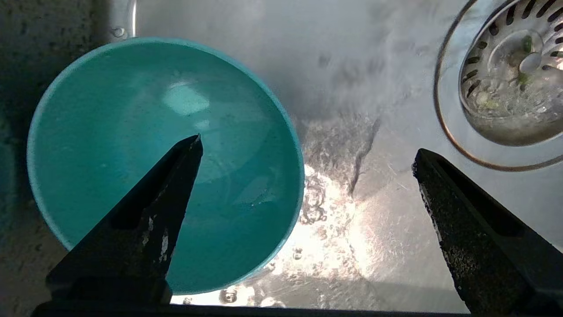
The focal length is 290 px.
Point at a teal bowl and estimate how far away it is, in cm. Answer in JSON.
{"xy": [151, 90], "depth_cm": 15.2}
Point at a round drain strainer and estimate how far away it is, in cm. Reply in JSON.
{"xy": [499, 68], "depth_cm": 17.1}
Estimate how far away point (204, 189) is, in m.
0.169
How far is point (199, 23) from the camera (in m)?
0.154
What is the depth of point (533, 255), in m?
0.067
